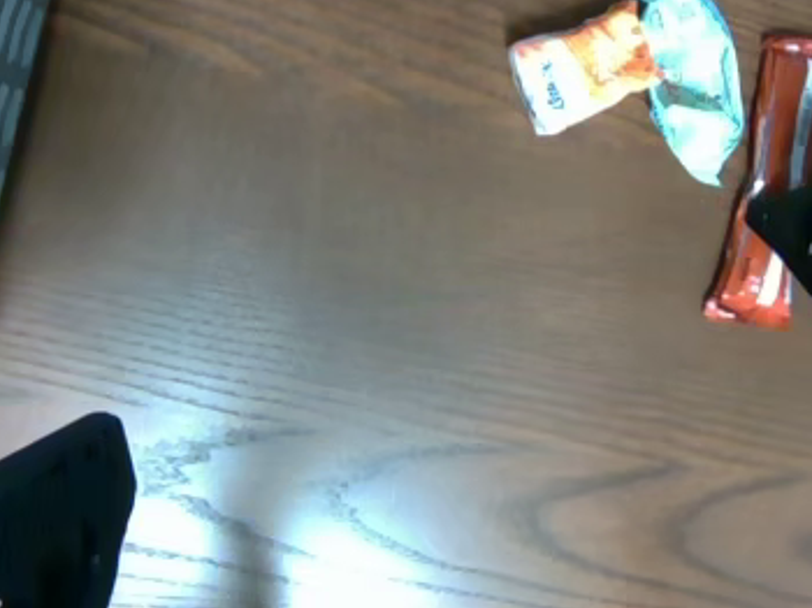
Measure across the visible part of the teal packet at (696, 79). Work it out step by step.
Real span ≈ 4.3 cm
Edges: (657, 85), (737, 73)
Span in the image = sqrt((737 - 657)^2 + (85 - 73)^2) = 81 px
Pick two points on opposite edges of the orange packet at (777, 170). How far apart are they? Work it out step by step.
Real span ≈ 17.3 cm
Edges: (745, 322), (806, 38)
Span in the image = sqrt((806 - 745)^2 + (322 - 38)^2) = 290 px
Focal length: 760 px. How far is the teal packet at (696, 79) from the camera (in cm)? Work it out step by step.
Distance = focal length * real span / span in the image = 760 * 4.3 / 81 = 40.3 cm
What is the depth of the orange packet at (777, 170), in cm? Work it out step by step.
Distance = focal length * real span / span in the image = 760 * 17.3 / 290 = 45.3 cm
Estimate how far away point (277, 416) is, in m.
0.405
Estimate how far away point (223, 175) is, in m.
0.396
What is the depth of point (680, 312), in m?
0.454
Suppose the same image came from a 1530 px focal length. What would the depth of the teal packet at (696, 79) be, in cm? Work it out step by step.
Distance = focal length * real span / span in the image = 1530 * 4.3 / 81 = 81.2 cm
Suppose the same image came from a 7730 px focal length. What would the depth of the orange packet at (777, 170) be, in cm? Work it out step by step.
Distance = focal length * real span / span in the image = 7730 * 17.3 / 290 = 461.1 cm
